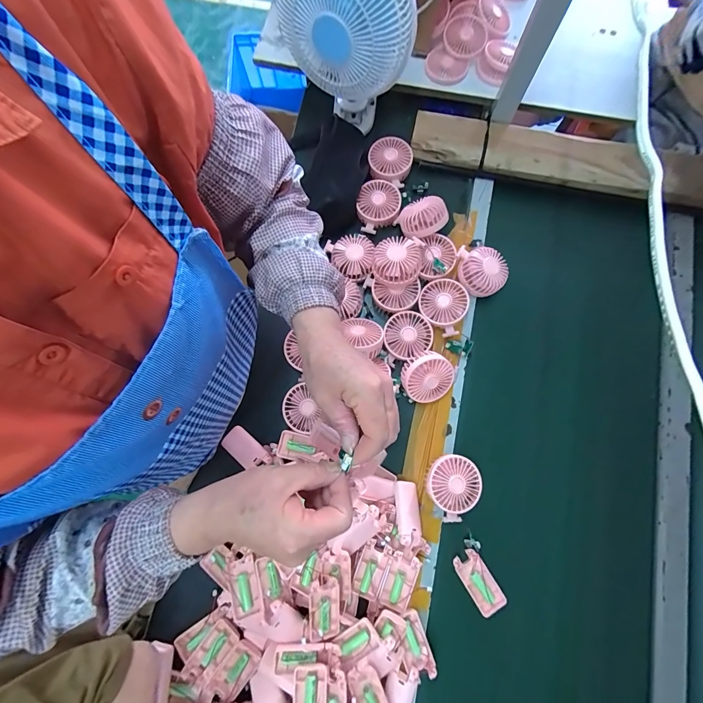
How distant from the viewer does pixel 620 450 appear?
0.626 metres

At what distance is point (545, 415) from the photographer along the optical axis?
0.687 meters

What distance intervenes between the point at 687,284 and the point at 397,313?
585 millimetres

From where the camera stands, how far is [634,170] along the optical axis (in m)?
0.675

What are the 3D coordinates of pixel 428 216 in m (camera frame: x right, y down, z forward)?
(0.143, -0.250, 0.634)

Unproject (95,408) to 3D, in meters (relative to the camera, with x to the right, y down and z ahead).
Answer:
(-0.169, 0.038, 0.226)

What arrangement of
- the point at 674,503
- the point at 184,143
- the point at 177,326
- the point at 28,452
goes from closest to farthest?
1. the point at 28,452
2. the point at 184,143
3. the point at 177,326
4. the point at 674,503

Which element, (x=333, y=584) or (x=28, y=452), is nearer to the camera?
(x=28, y=452)

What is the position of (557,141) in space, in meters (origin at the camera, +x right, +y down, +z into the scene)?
(0.423, -0.431, 0.704)

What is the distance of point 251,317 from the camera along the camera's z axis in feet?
1.308

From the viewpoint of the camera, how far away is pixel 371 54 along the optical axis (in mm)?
524

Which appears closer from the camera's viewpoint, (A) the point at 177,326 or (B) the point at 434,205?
(A) the point at 177,326

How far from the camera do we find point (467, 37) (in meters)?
0.716

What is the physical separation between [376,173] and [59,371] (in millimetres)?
659

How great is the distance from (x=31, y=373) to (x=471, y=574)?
25.22 inches

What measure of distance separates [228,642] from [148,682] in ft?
0.366

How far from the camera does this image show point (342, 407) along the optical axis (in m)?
0.280

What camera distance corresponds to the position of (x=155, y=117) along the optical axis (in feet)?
0.644

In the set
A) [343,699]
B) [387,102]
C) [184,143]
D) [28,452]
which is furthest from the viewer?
[387,102]

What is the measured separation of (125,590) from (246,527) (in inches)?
3.99

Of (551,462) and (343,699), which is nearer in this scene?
(343,699)

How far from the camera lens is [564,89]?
0.779 m

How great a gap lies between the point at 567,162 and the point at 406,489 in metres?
0.717
